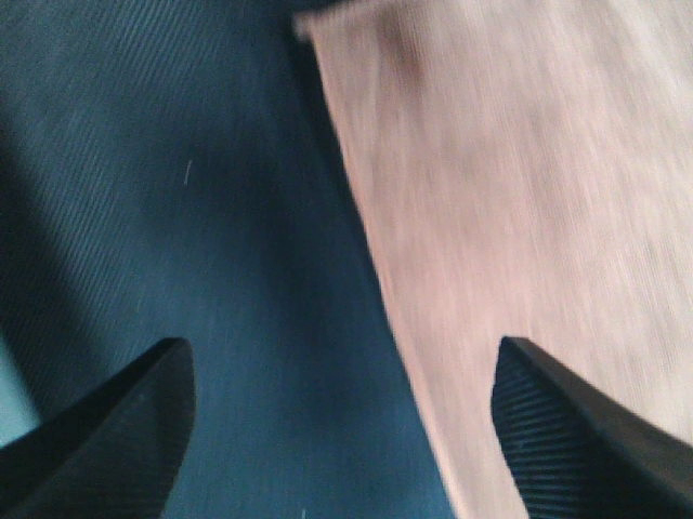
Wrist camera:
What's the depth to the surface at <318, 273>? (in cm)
20
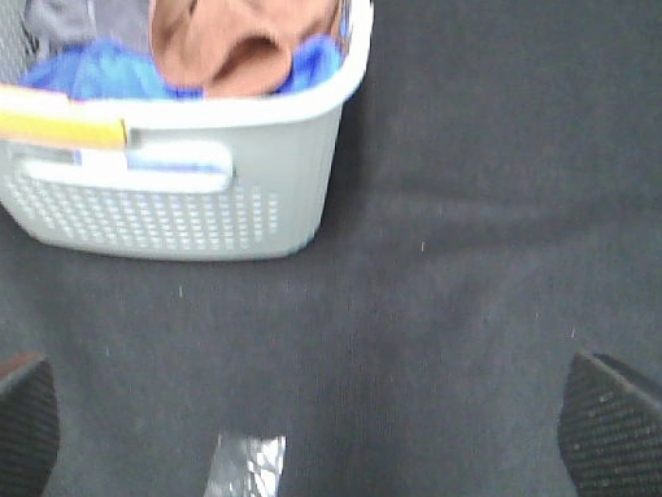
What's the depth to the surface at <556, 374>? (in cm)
46
